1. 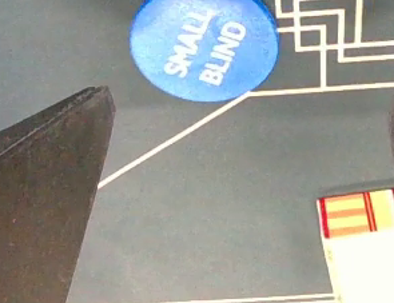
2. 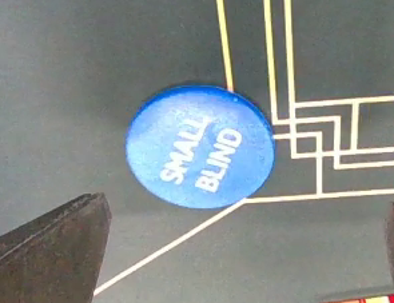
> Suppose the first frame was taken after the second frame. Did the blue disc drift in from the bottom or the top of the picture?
The bottom.
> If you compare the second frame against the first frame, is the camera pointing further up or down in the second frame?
Up.
